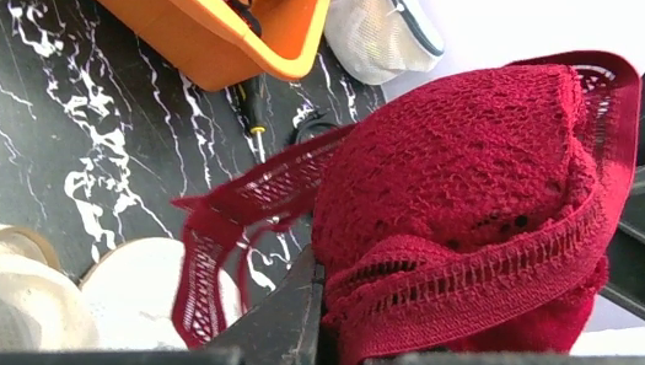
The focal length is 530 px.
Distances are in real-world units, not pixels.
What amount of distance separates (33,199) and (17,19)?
139mm

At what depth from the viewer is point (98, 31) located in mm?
447

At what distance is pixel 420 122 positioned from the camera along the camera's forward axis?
110 millimetres

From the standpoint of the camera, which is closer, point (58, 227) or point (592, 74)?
point (592, 74)

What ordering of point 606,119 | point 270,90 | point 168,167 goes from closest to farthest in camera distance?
1. point 606,119
2. point 168,167
3. point 270,90

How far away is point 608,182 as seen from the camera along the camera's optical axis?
0.101 meters

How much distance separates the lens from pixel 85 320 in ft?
0.940

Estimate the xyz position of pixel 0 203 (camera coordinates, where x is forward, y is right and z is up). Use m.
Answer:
(0.338, -0.202, -0.013)

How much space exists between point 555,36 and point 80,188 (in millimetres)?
646

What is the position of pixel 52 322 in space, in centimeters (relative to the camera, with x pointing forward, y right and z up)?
(27.4, -13.9, -7.2)

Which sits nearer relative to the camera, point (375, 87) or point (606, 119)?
point (606, 119)

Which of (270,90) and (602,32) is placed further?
(602,32)

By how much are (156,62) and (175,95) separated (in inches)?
1.31

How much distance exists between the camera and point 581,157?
0.095 metres

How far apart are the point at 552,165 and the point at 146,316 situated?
0.349 m

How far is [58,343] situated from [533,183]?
26.4cm

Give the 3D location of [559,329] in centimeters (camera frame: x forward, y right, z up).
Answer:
(9.0, 4.1, -2.6)

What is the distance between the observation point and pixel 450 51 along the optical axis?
823 mm

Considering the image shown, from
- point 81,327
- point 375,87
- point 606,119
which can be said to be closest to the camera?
point 606,119

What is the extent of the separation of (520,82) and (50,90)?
1.220 feet

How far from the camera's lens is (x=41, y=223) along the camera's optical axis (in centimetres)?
35.2

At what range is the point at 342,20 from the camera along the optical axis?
0.713 metres

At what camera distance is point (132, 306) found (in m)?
0.377
